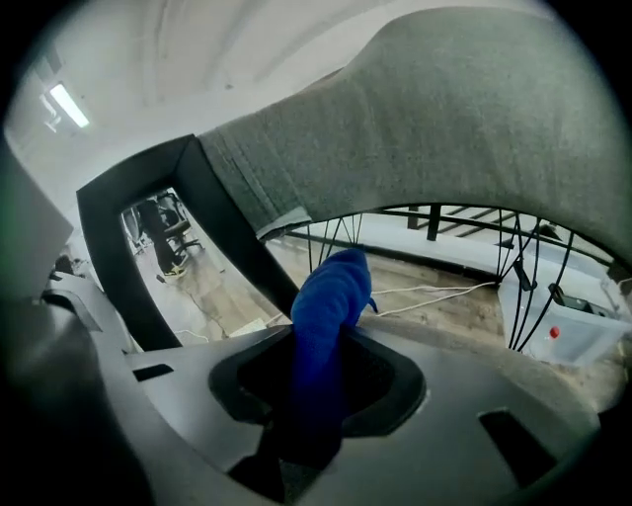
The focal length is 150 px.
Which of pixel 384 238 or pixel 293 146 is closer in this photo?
pixel 293 146

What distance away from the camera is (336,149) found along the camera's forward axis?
11.8cm

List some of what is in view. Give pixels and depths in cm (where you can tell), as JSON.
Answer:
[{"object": "blue cloth", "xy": [331, 297], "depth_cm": 10.1}, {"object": "black frame leg", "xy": [212, 212], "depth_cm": 10.7}, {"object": "grey backrest", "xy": [444, 129]}]

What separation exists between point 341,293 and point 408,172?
12.7cm

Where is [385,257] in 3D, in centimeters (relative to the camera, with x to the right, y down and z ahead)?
(43.6, 3.3, 89.6)

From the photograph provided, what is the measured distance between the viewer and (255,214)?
12.5 cm

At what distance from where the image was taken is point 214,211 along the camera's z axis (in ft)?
0.35

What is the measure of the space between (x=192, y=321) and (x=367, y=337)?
1.25 m

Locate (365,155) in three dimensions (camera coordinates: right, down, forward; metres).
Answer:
(0.045, -0.089, 0.120)

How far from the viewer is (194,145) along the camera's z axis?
8.2cm

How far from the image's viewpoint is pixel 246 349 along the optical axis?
0.06m

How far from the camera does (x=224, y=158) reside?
96mm

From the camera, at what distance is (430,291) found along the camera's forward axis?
0.61m

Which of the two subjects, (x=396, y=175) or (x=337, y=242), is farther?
(x=337, y=242)

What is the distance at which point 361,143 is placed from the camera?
4.55 inches

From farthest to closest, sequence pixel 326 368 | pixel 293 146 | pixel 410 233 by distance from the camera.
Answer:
pixel 410 233, pixel 293 146, pixel 326 368

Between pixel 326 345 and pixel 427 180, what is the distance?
6.48 inches

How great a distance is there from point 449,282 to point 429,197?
77.4 centimetres
